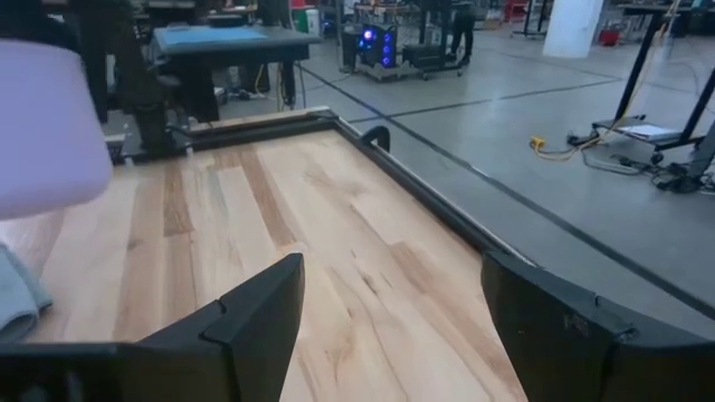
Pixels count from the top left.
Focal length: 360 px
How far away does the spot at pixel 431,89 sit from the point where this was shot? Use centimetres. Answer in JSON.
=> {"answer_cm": 428.2}
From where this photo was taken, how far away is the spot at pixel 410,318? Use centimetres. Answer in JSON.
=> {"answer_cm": 36.5}
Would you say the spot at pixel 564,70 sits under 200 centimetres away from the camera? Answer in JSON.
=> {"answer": false}
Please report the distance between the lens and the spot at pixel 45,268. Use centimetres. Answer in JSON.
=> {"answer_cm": 43.2}
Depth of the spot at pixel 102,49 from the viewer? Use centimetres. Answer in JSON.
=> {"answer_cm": 24.1}
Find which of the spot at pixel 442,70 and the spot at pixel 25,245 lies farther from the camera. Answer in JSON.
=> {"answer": "spot at pixel 442,70"}
